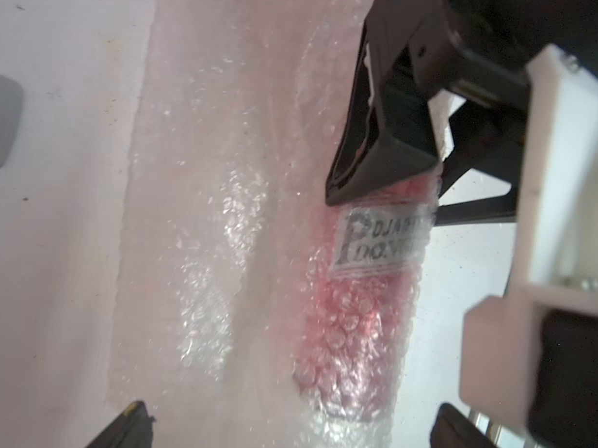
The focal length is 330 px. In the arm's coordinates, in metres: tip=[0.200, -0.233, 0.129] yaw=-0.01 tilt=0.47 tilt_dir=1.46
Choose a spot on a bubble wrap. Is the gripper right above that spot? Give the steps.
Bubble wrap: pixel (231, 289)
Going straight down, the gripper lands at: (276, 320)
Offset right in the image ≈ -0.029 m
Offset up in the image ≈ 0.019 m
Image right, in the arm's axes = (cos(yaw), sin(yaw)) = (cos(-0.01), sin(-0.01)) = (1.000, -0.010)
Image up, in the arm's axes = (-sin(yaw), cos(yaw)) = (0.010, 1.000)
Move = offset right · image right + offset up · image up = -0.029 · (1.000, -0.010) + 0.019 · (0.010, 1.000) = (-0.029, 0.019) m
Target = tip + move = (0.200, -0.233) + (-0.029, 0.019) = (0.171, -0.214) m
Distance to move = √((-0.029)² + 0.019²) = 0.035 m
Lined up (within 0.02 m)? 0.035 ≥ 0.02, so no
